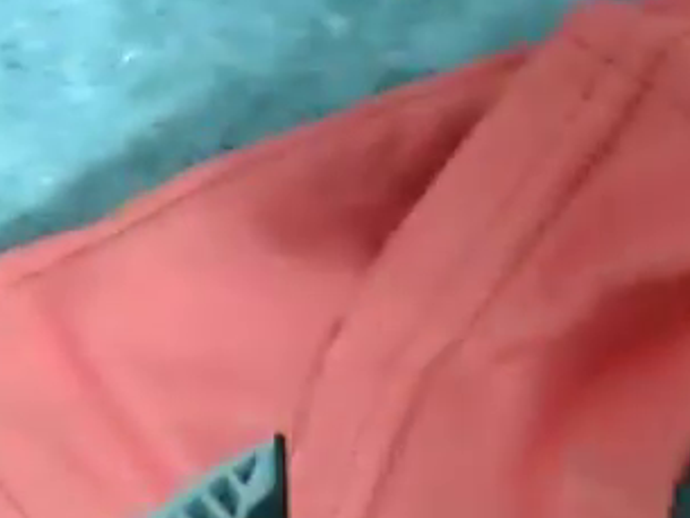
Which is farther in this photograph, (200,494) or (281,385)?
(281,385)

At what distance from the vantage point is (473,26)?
16.4 cm

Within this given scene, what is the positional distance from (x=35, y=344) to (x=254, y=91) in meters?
0.058

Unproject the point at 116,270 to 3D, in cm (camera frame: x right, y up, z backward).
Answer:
(-3.8, -0.2, -17.3)

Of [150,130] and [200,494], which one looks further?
[150,130]

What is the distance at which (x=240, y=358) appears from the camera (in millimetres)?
176

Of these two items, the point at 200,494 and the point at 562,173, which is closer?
the point at 200,494

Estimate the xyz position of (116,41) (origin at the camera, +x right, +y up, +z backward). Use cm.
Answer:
(-3.6, 3.4, -16.5)

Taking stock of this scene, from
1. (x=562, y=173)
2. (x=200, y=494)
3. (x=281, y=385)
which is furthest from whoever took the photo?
(x=281, y=385)

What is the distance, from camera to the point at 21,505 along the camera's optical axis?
7.37 inches

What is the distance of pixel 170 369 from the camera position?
178 mm

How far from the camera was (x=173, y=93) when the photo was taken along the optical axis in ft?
0.549

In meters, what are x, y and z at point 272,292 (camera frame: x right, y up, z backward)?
(-0.012, -0.006, -0.171)

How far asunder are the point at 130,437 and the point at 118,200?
0.043 meters

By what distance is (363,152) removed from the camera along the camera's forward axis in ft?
0.548

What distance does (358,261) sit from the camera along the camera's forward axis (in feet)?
0.555

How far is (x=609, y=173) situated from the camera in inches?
6.11

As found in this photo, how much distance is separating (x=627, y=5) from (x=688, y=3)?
0.011 metres

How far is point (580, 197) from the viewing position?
0.155 meters

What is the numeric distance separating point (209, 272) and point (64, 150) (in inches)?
1.21

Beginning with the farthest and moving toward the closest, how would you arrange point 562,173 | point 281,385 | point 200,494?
point 281,385 → point 562,173 → point 200,494
